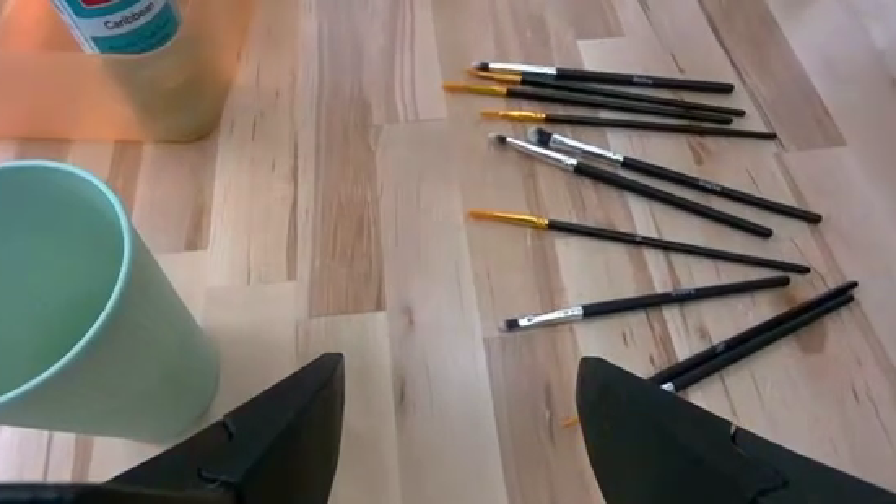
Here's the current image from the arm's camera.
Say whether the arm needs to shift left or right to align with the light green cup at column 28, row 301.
Pretty sure it's left.
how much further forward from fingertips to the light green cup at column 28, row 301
About 3 inches along the axis.
